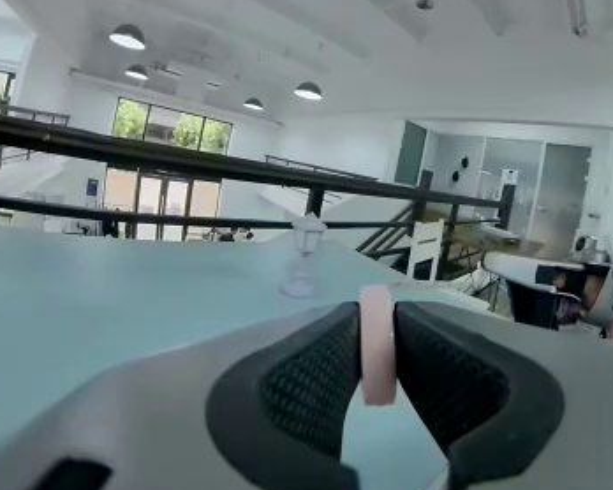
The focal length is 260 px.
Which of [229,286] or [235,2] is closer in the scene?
[229,286]

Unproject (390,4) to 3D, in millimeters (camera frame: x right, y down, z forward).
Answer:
(1090, -3544, 2783)

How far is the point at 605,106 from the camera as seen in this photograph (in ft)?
5.147

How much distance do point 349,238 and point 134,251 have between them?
2888 mm

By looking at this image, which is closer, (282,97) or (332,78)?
(332,78)

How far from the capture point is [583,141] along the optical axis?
2.751 m

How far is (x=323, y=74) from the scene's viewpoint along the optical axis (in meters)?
5.813

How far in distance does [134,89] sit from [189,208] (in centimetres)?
348.8

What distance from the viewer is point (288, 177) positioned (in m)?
1.017

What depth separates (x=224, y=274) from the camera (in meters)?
0.683

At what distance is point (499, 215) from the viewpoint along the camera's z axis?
284.9cm

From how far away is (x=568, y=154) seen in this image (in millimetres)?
3086

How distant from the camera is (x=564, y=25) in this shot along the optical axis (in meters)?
1.608

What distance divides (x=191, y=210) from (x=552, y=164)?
889.3 cm

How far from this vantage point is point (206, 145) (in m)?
6.349

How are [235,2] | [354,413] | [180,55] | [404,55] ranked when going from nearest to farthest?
[354,413] → [235,2] → [404,55] → [180,55]

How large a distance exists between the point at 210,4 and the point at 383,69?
140.13 inches

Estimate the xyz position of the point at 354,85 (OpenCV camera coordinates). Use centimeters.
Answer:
(94.8, -344.8, 504.2)

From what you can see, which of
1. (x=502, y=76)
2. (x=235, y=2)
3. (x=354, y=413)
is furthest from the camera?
(x=235, y=2)

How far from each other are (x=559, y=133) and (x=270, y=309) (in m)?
5.513

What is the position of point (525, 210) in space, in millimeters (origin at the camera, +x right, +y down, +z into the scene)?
(4100, -442, 3974)

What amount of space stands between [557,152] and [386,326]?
5.611 meters

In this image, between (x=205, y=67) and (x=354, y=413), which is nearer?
(x=354, y=413)
